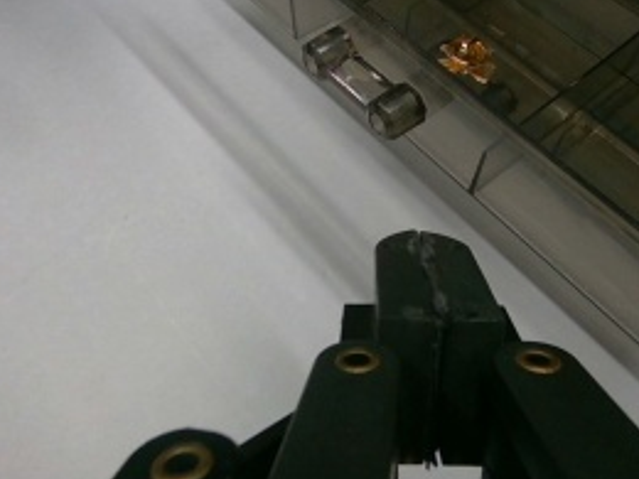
Is the spot at pixel x=333, y=359 less than 20 centimeters away from where the picture was taken? (yes/no)
Answer: yes
Please determine how far apart the spot at pixel x=281, y=20 and the spot at pixel x=251, y=141 are. In centimetres, please.
Answer: 4.5
So how far away from us is the spot at pixel x=281, y=20 in this picture, in centimetres?
Answer: 15.9
Is it the spot at pixel x=131, y=352 or the spot at pixel x=251, y=141 that's closer to the camera?
Answer: spot at pixel x=131, y=352
Which is further off, the spot at pixel x=38, y=111 or the spot at pixel x=541, y=332?
Answer: spot at pixel x=38, y=111
Can you tell how far the spot at pixel x=62, y=106 is from the camera, in centimetres?
Answer: 20.2
